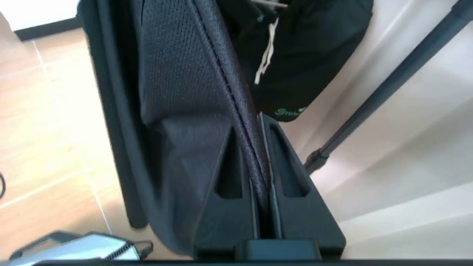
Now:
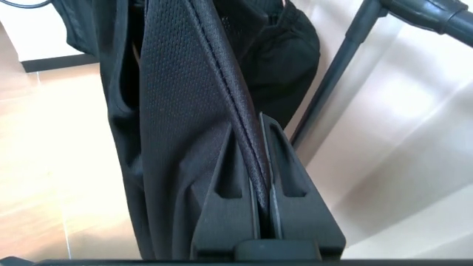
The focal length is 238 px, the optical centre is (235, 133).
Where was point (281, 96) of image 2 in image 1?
[319, 64]
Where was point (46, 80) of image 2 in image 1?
[44, 49]
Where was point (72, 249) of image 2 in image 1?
[108, 218]
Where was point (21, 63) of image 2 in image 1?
[15, 33]
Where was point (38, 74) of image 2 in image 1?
[34, 42]
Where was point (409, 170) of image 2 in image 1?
[460, 139]
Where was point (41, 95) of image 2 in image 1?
[44, 67]
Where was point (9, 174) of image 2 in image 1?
[32, 151]
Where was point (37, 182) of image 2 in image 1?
[61, 157]
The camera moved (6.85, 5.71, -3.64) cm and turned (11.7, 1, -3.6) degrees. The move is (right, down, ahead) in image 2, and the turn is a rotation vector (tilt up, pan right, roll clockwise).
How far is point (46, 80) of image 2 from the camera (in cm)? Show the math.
Same point in image 1: (44, 49)
Lens distortion: small
With the camera's turn undone = (44, 49) rotated by (-11.7, -1, 3.6) degrees = (52, 89)
Parallax in y = 89 − 80 = 9 px, too small to triangulate
Estimated depth ≈ 147.3 cm
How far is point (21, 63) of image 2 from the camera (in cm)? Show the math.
Same point in image 1: (15, 33)
Lens distortion: too large to triangulate
Estimated depth ≈ 143.2 cm
